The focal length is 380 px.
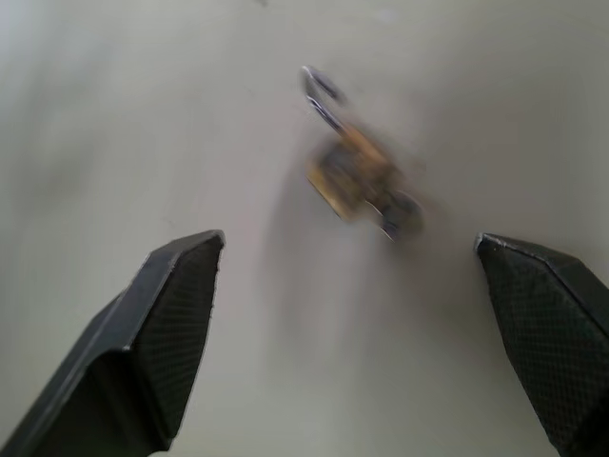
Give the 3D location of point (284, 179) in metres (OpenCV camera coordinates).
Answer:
(-0.005, -0.016, 0.121)

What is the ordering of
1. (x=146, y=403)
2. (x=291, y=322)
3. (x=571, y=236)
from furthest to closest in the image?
(x=291, y=322) > (x=571, y=236) > (x=146, y=403)

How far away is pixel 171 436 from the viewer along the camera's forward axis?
0.220ft

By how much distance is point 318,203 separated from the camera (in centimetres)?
11.4

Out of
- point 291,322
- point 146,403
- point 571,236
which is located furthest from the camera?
point 291,322

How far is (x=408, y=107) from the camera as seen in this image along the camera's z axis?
0.10 meters

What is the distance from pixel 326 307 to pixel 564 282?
0.190 ft

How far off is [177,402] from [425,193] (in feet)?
0.25

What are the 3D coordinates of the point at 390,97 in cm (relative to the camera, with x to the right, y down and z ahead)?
(2.6, -3.8, 10.8)

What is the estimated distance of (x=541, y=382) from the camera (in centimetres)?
7.2

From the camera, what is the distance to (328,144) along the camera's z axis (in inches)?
4.51

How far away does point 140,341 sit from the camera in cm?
5.9

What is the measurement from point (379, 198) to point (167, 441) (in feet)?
0.25

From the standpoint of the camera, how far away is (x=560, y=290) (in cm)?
6.6

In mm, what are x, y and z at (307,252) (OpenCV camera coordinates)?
(2, 7, 113)

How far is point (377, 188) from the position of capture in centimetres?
10.4

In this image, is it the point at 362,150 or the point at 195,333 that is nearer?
the point at 195,333

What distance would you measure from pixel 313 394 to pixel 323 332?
0.053ft

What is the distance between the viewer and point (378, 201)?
10.4 cm

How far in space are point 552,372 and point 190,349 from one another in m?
0.07

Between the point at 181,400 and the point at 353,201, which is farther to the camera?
the point at 353,201

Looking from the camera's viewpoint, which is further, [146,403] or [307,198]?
[307,198]

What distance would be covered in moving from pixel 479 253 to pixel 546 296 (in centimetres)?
2.2
